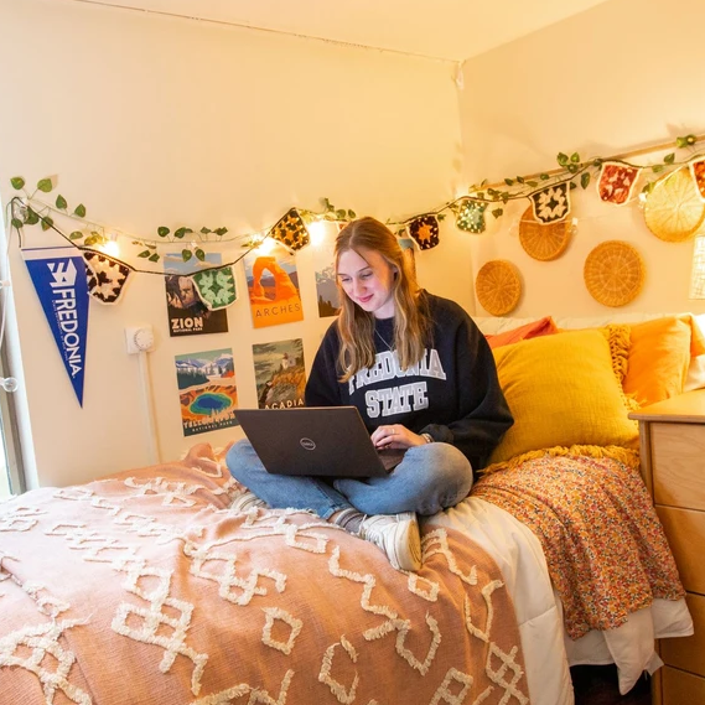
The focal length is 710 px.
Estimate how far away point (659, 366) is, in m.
2.152
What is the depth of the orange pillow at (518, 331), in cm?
249.2
